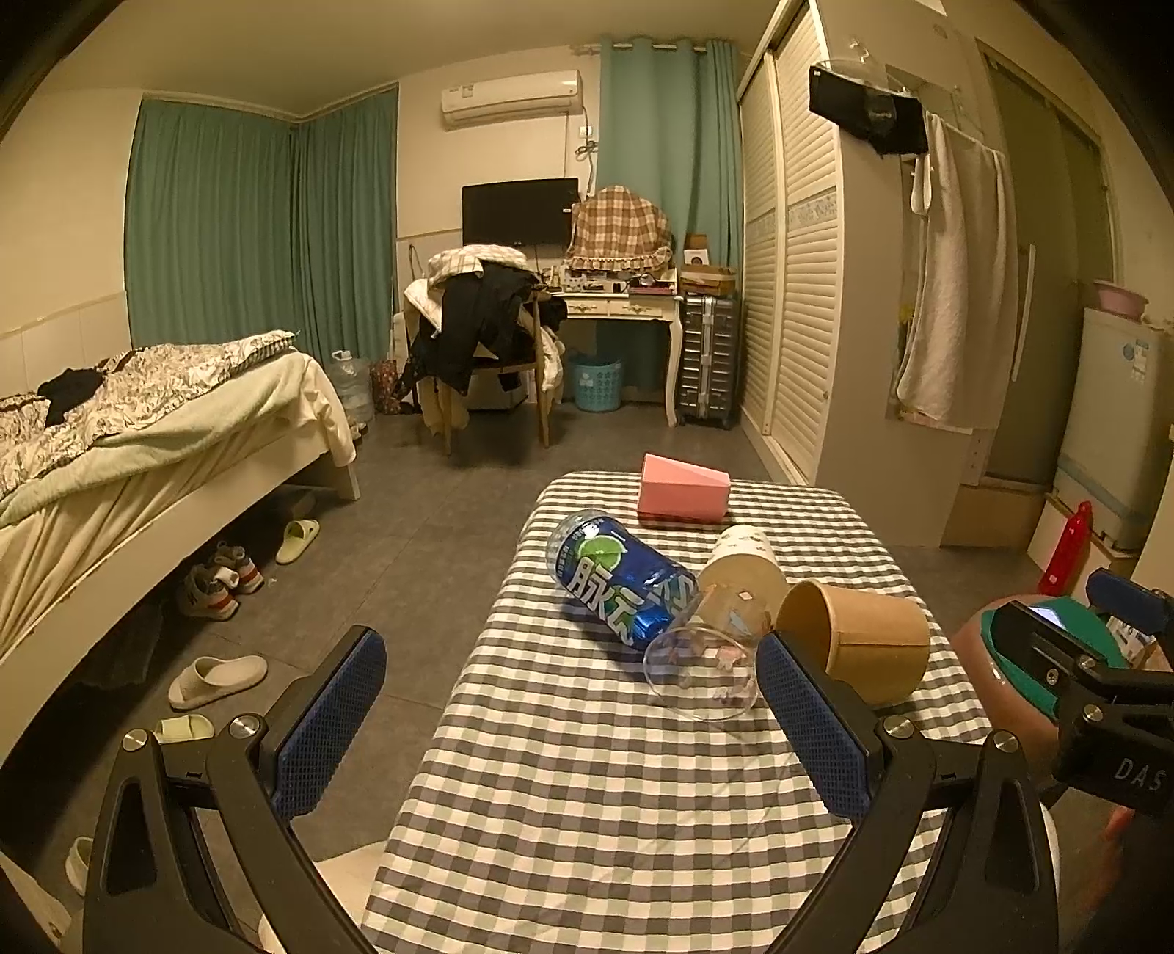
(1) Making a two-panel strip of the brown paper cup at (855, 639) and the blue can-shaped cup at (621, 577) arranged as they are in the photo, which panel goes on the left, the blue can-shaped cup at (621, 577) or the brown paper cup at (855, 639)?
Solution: the blue can-shaped cup
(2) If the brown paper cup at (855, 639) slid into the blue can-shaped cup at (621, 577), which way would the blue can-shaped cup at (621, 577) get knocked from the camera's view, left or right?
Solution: left
